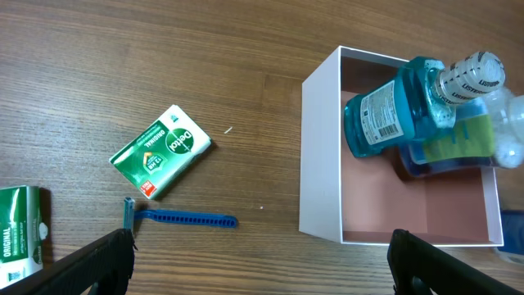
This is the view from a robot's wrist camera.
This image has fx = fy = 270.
pre-approach end effector alignment for the white cap at [473, 76]:
right by 15 cm; up by 4 cm
fingertip-to-green soap carton at [153, 159] distance:
20 cm
the blue mouthwash bottle at [401, 114] left/right of gripper:
right
